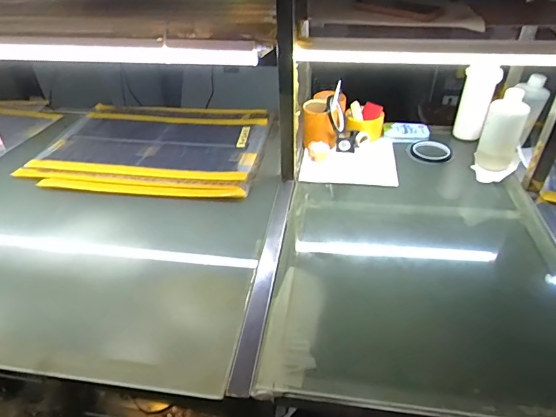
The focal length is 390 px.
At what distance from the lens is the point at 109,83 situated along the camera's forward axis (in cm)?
125.8

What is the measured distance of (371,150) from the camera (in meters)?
0.989

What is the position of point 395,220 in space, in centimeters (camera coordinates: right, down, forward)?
(23.8, 2.5, 80.0)

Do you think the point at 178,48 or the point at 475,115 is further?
the point at 475,115

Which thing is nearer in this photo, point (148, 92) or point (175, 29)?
point (175, 29)

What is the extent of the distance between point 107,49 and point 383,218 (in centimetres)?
63.6

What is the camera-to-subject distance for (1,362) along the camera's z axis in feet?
1.764

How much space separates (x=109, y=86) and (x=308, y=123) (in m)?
0.704

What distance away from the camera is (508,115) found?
84.3 centimetres

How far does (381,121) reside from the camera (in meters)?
1.006

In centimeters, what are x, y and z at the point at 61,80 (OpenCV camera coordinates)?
(-68.5, -40.6, 124.6)

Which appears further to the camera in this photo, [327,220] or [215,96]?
[215,96]

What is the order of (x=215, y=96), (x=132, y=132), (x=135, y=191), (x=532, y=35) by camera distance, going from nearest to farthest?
(x=532, y=35)
(x=135, y=191)
(x=132, y=132)
(x=215, y=96)

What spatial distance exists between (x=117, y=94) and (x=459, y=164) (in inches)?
41.15

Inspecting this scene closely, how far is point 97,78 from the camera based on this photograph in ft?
4.084

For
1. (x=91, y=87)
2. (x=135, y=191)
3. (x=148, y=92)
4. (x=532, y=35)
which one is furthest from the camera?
(x=148, y=92)

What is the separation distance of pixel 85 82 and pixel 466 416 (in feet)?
4.302

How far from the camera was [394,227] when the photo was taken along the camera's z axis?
800mm

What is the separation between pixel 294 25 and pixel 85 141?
2.074ft

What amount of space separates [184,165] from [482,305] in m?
0.687

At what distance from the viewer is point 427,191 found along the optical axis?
0.911 m

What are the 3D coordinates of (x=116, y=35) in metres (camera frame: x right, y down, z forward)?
(-0.304, -0.328, 0.746)
